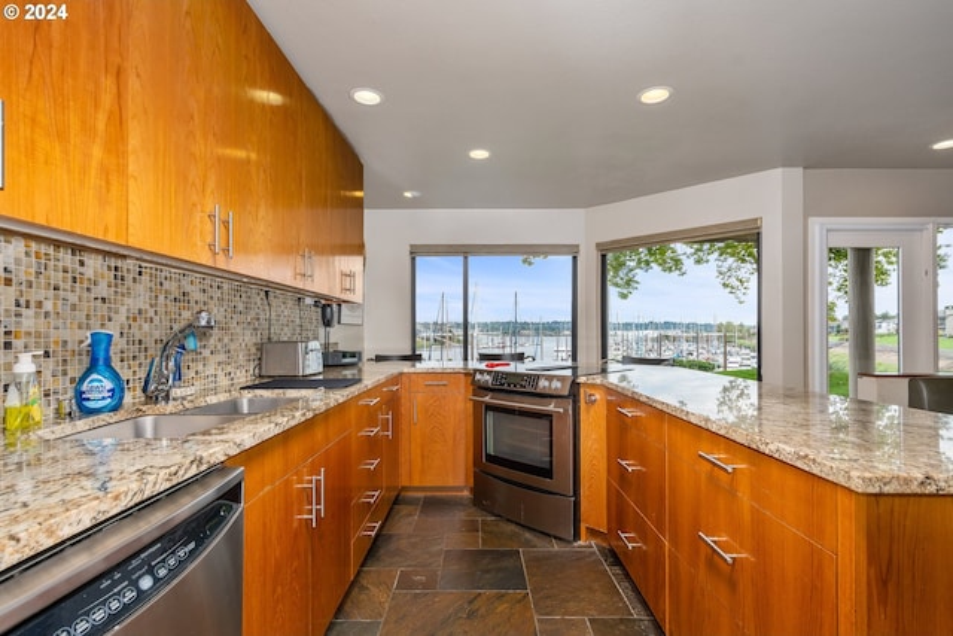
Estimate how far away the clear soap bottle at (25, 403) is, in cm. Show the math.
Opposite edges: (18, 353), (18, 440)
True size ~ 20.7 cm
Size in the image = 440 - 353 = 87 px
Focal length ~ 440 px
Depth = focal length * true size / size in the image = 440 * 20.7 / 87 = 104.7 cm
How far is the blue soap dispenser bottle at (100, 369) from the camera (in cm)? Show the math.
Opposite edges: (99, 330), (99, 414)
True size ~ 24.7 cm
Size in the image = 414 - 330 = 84 px
Depth = focal length * true size / size in the image = 440 * 24.7 / 84 = 129.4 cm
